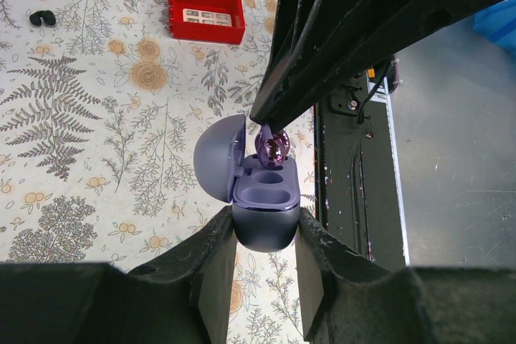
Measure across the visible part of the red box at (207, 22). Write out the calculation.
Actual span ≈ 10.2 cm
Edges: (169, 22), (244, 22)
Apparent span = 244 - 169 = 75 px
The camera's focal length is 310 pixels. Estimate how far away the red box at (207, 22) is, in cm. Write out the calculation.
Depth = focal length · actual span / apparent span = 310 · 10.2 / 75 = 42.2 cm
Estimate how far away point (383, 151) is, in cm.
47.6
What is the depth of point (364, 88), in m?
0.498
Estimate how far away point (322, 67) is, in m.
0.118
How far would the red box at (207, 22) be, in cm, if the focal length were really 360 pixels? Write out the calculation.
Depth = focal length · actual span / apparent span = 360 · 10.2 / 75 = 49.0 cm
